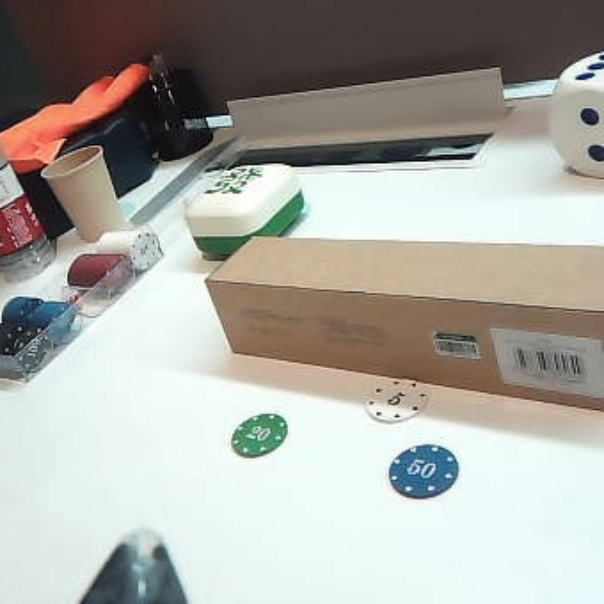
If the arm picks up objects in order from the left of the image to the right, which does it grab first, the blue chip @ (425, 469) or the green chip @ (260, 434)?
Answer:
the green chip
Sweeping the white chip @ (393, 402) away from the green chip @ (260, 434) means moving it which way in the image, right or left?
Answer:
right
